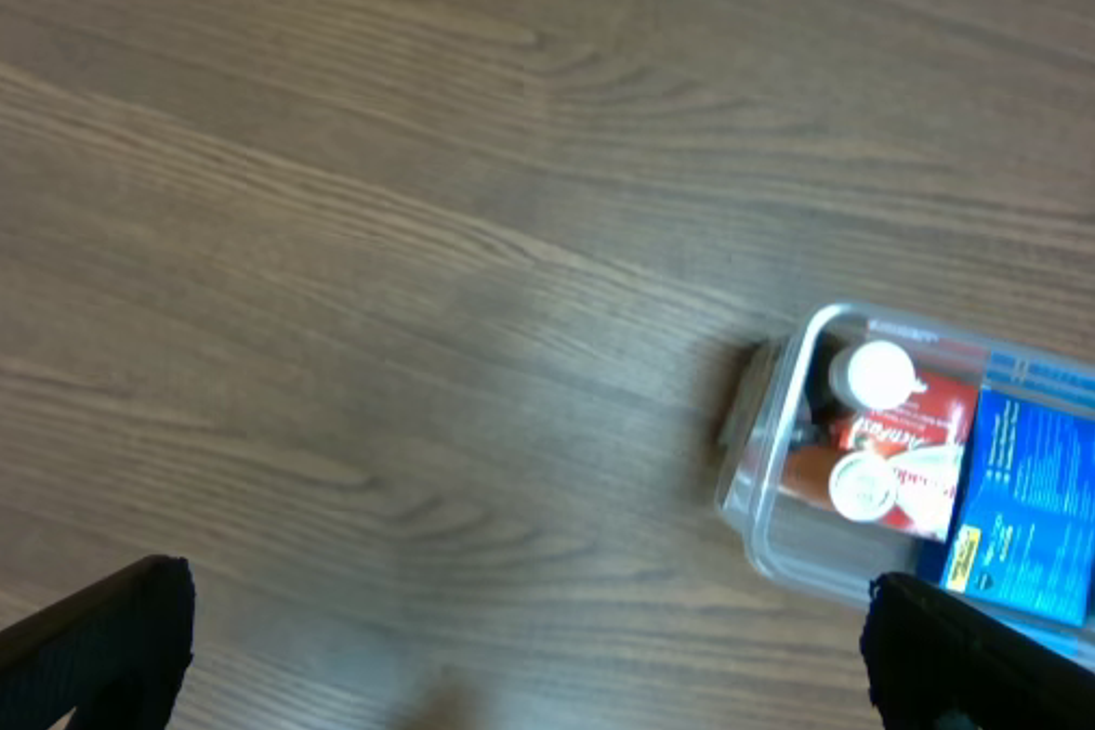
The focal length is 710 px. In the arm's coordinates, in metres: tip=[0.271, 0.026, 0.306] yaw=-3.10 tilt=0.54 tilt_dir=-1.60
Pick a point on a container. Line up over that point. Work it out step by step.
Container: at (767, 425)
Spot straight below the gripper: (501, 451)
Error right in the image ≈ 0.129 m
Error up in the image ≈ 0.018 m
Image right, in the arm's axes = (cos(yaw), sin(yaw)) = (cos(-3.10), sin(-3.10)) = (-0.999, -0.042)
Image up, in the arm's axes = (-sin(yaw), cos(yaw)) = (0.042, -0.999)
Move = error right × image right + error up × image up = 0.129 × (-0.999, -0.042) + 0.018 × (0.042, -0.999) = (-0.128, -0.023) m
New position = tip + move = (0.271, 0.026) + (-0.128, -0.023) = (0.143, 0.003) m
Distance to move = √((-0.128)² + (-0.023)²) = 0.130 m
Lined up to begin with (within 0.02 m)? 0.130 ≥ 0.02, so no
